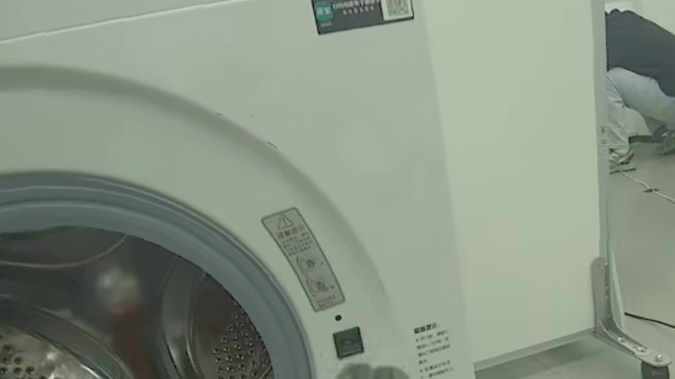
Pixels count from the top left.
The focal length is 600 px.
Question: the depth at the spot at (x=499, y=361)?
(A) 234 cm
(B) 63 cm
(C) 122 cm
(D) 33 cm
Answer: (C)

Question: the depth at the spot at (x=74, y=64)?
(A) 81 cm
(B) 37 cm
(C) 17 cm
(D) 176 cm
Answer: (B)

Question: the depth at the spot at (x=35, y=101)?
(A) 66 cm
(B) 37 cm
(C) 21 cm
(D) 12 cm
Answer: (B)

Question: the depth at the spot at (x=561, y=91)?
(A) 35 cm
(B) 63 cm
(C) 112 cm
(D) 199 cm
Answer: (C)

Question: the depth at the spot at (x=563, y=305)?
(A) 60 cm
(B) 122 cm
Answer: (B)

